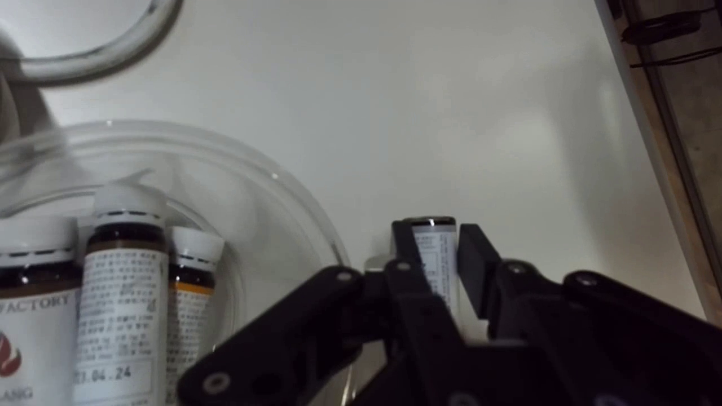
The distance between the lens and the small white-labelled bottle at pixel column 437, row 248 is 177 mm.
The spot at pixel column 43, row 192 appears at a camera distance of 156 mm.
From the viewpoint of this photo, the spot at pixel column 536, row 297 is 105 mm away.
The small white-labelled bottle at pixel column 437, row 248 and the spot at pixel column 536, row 297 sit about 73 mm from each other.
The spot at pixel column 461, row 114 has a depth from the camera of 253 mm.
Between the spot at pixel column 22, row 59 and the spot at pixel column 22, row 343, the nearer to the camera turns out to be the spot at pixel column 22, row 343.
